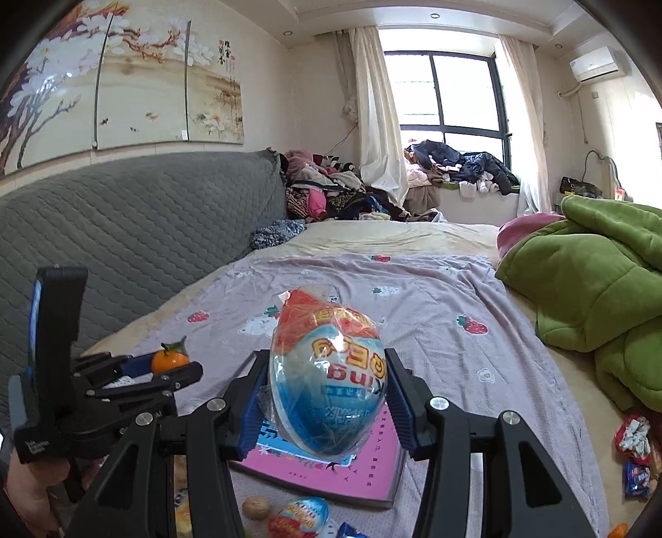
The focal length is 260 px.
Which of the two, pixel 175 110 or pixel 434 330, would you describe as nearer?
pixel 434 330

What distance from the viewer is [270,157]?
1.671 metres

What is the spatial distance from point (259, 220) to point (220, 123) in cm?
77.1

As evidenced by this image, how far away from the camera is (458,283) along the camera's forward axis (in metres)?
0.661

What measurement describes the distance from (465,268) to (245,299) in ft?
2.300

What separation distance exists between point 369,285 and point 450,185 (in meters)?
2.223

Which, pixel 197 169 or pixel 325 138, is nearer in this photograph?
pixel 197 169

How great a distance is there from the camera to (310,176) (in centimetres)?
182.4

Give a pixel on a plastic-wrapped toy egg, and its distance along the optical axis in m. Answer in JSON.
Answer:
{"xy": [326, 372], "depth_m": 0.081}

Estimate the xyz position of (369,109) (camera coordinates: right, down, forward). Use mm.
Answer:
(395, -1734, 1973)

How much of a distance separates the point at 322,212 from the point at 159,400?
1.748m

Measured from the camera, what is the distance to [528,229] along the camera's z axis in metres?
0.545

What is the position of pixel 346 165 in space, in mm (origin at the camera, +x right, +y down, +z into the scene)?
(176, -1215, 2287)

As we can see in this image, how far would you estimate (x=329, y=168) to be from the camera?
215.5cm

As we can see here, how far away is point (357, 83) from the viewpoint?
1896mm

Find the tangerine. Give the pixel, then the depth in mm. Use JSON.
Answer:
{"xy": [168, 361], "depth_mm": 179}

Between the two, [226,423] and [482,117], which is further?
[482,117]

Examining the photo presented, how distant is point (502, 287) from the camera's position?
572 mm

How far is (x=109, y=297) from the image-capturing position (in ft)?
1.958
